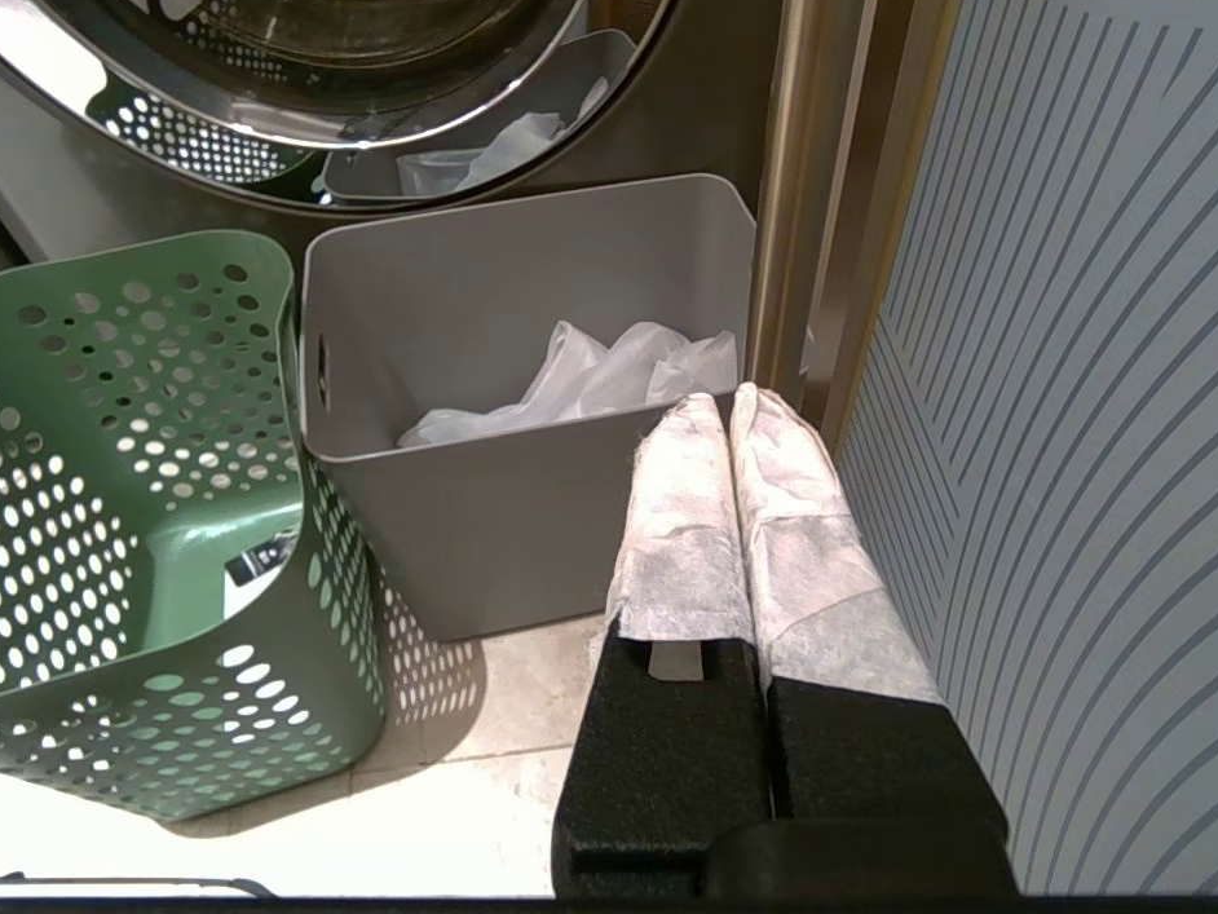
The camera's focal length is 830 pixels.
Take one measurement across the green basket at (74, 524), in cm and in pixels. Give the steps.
True span ≈ 42.3 cm
Edge pixels: (23, 268), (131, 809)
Span in pixels = sqrt((131 - 23)^2 + (809 - 268)^2) = 552 px
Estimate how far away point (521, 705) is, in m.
0.739
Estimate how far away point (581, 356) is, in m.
0.803
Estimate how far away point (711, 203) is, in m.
0.737
